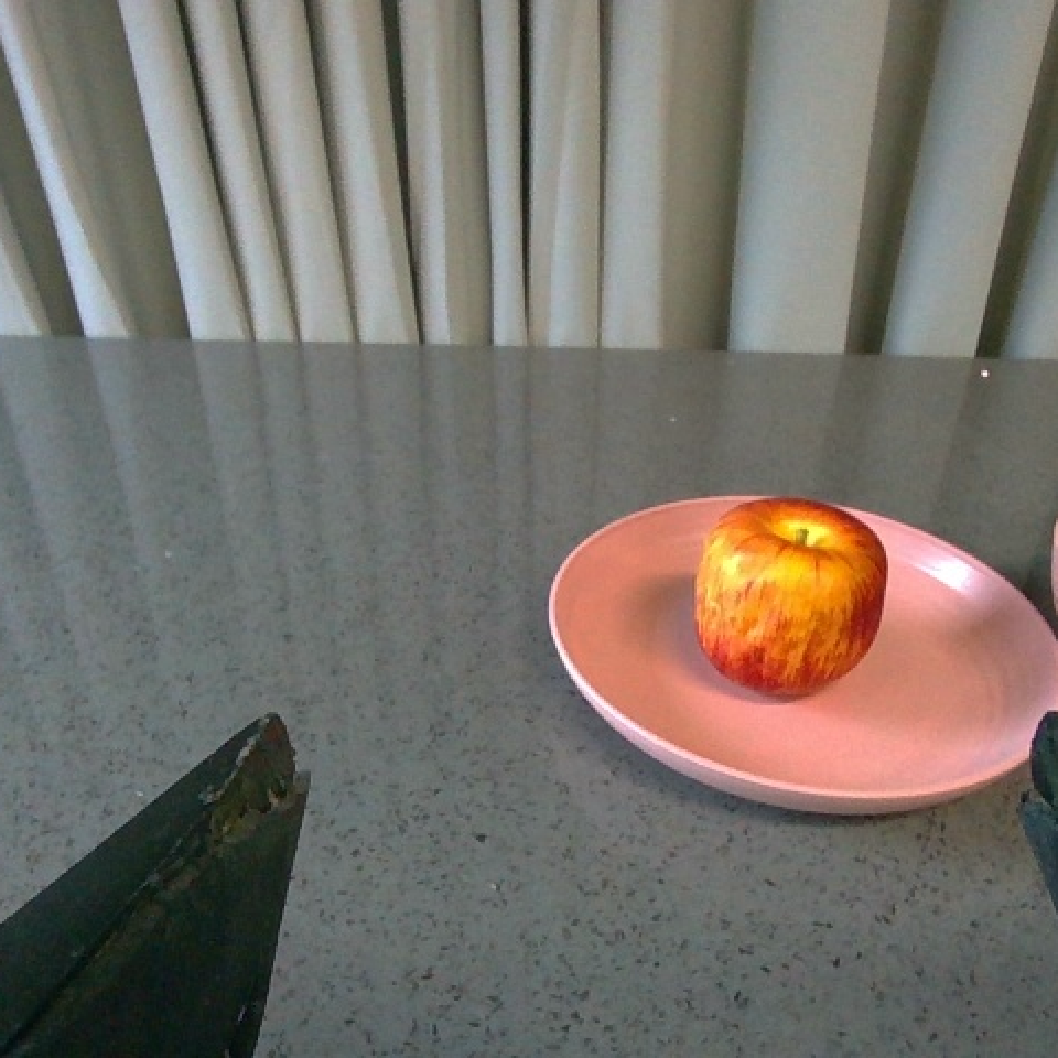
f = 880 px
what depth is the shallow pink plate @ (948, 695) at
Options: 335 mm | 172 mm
335 mm
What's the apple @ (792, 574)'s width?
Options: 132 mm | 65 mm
65 mm
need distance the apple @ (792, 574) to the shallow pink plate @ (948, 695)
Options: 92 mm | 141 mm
92 mm
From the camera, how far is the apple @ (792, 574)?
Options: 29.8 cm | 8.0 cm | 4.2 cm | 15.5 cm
29.8 cm
